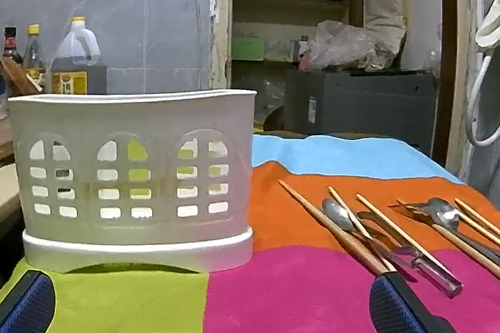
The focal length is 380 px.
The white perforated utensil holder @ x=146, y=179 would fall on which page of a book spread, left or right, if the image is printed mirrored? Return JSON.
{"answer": "right"}

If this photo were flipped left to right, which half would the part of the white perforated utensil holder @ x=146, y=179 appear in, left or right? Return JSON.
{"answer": "right"}

